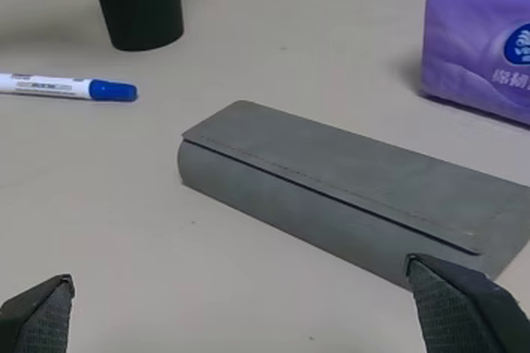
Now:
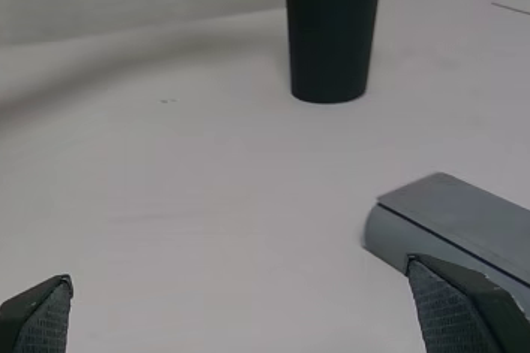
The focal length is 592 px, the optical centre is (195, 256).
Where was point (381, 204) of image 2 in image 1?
[186, 139]
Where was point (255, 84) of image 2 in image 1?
[76, 43]
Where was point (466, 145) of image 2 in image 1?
[275, 71]
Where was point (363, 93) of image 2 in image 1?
[181, 35]
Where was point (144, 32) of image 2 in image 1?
out of view
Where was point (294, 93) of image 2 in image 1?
[115, 46]
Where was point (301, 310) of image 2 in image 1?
[129, 254]
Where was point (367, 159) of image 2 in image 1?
[186, 99]
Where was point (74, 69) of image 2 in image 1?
out of view
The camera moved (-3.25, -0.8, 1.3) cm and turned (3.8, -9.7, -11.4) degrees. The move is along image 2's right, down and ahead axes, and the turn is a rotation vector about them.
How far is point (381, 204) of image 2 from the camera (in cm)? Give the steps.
Same point in image 1: (186, 139)
Lens distortion: small
With the camera's turn undone = (186, 139) rotated by (-3.8, 9.7, 11.4) degrees = (306, 188)
Parallax in x = 306 - 381 = -75 px
Pixels from centre = 306 - 195 = 111 px
Depth = (focal length · move right - pixels from centre · move ahead) / parallax = (592 · (-3.25) - 111 · 1.3) / (-75) = (-1924 - 144.3) / (-75) = -2068.3 / (-75) = 27.6 cm
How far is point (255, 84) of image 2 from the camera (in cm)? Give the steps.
Same point in image 1: (76, 43)
Lens distortion: small
With the camera's turn undone = (76, 43) rotated by (-3.8, 9.7, 11.4) degrees = (217, 80)
Parallax in x = 217 - 255 = -38 px
Pixels from centre = 217 - 195 = 22 px
Depth = (focal length · move right - pixels from centre · move ahead) / parallax = (592 · (-3.25) - 22 · 1.3) / (-38) = (-1924 - 28.6) / (-38) = -1952.6 / (-38) = 51.4 cm
